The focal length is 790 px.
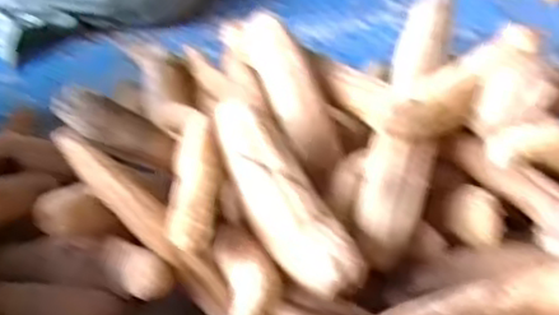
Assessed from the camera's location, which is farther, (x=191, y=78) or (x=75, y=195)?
(x=191, y=78)

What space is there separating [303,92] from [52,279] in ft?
1.696

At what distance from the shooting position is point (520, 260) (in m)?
1.163

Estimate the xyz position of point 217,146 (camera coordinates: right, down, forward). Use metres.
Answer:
(-0.092, -0.016, 1.150)

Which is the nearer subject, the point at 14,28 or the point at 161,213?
the point at 161,213

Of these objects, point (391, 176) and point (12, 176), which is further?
point (12, 176)

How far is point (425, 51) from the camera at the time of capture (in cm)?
125.3

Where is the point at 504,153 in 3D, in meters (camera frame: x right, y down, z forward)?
(0.303, -0.004, 1.104)

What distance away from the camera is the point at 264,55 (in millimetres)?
1400

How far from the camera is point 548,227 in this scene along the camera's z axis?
116.6 centimetres

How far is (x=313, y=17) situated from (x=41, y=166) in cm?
118.0

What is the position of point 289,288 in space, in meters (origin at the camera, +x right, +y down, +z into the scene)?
(0.013, 0.170, 1.019)

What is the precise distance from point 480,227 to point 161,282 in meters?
0.479

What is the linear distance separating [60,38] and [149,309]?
1.037 m

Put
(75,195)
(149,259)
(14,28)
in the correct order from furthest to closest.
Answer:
(14,28)
(75,195)
(149,259)

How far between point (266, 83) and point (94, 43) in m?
0.783

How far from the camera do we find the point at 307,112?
4.395 feet

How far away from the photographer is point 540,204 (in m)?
1.182

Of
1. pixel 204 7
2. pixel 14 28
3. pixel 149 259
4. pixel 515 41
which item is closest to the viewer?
pixel 149 259

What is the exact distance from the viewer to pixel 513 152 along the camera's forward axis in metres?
1.105

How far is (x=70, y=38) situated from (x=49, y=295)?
995 millimetres

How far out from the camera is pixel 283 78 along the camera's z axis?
4.492 feet

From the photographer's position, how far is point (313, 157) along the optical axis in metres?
1.312
